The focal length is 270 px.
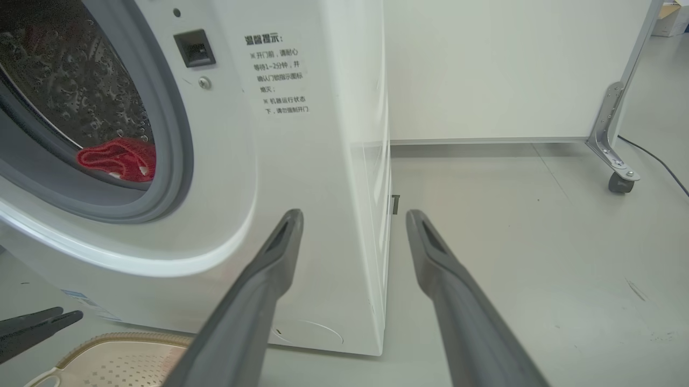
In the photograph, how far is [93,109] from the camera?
1.448 ft

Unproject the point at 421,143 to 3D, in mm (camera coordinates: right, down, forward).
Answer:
(240, -150, 819)

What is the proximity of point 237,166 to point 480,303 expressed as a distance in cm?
20.2

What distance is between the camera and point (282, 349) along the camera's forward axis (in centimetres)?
44.2

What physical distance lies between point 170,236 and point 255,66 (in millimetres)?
247

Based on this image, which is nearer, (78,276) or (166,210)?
(166,210)

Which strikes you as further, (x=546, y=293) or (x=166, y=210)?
(x=546, y=293)

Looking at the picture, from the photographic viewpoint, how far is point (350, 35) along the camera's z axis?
17.1cm

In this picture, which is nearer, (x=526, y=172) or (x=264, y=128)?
(x=264, y=128)

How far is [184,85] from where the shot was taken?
0.181 m

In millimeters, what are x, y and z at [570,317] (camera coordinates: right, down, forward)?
(382, 212, 429)

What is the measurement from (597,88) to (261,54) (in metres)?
0.845

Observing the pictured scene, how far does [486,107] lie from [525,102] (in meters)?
0.093

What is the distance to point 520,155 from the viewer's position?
80.6 cm

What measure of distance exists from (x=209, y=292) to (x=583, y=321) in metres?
0.583

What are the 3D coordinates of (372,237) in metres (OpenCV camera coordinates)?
(0.029, 0.048, 0.274)

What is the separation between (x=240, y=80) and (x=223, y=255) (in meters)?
0.198

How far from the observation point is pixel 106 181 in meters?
0.330

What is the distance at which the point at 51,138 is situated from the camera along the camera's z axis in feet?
1.050

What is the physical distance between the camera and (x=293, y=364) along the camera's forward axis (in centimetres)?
42.3

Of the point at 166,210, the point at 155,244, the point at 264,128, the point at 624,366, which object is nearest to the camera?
the point at 264,128

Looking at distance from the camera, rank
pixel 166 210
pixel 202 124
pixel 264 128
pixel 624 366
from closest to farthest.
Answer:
pixel 264 128 < pixel 202 124 < pixel 166 210 < pixel 624 366

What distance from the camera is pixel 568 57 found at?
1.953 ft
